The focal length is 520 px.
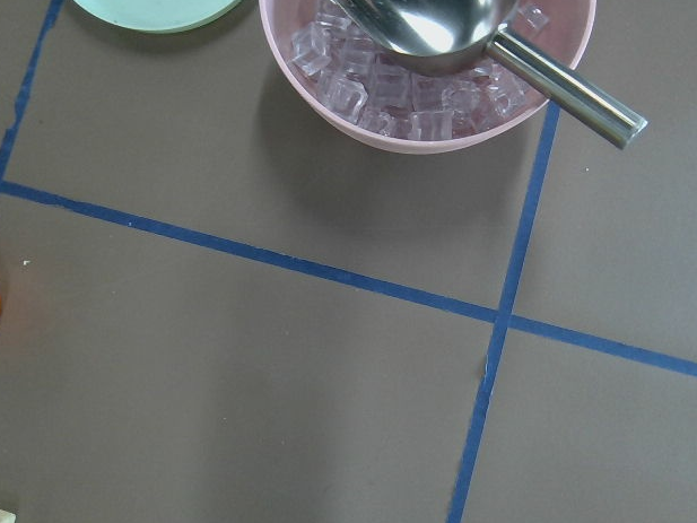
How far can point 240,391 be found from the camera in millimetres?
385

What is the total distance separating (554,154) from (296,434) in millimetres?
285

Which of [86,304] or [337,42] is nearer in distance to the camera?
[337,42]

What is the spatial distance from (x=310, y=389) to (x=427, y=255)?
0.433 feet

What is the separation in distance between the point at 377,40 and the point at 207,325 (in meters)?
0.232

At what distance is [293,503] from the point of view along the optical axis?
377mm

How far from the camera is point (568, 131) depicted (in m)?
0.400

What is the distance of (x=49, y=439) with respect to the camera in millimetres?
384

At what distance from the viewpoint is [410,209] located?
15.59 inches

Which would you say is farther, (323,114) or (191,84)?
(191,84)

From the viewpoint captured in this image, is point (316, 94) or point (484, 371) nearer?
point (316, 94)

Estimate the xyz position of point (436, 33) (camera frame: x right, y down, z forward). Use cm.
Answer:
(5.2, -13.5, 30.9)

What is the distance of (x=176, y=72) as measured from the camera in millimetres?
410

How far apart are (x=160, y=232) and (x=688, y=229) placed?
0.398 m

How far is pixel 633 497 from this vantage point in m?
0.373

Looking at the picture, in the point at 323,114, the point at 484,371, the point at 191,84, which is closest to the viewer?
the point at 323,114

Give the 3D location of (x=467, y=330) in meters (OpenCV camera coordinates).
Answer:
(0.088, 0.051, 0.386)

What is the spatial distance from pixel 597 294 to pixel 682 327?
0.067 meters

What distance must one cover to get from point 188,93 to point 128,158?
0.226ft

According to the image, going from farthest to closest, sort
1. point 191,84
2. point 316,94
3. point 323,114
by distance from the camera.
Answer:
point 191,84, point 316,94, point 323,114

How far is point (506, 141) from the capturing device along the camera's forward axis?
0.400 m

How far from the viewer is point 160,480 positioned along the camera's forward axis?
38.0 cm

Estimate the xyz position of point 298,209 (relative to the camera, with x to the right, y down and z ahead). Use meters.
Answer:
(-0.038, -0.040, 0.397)
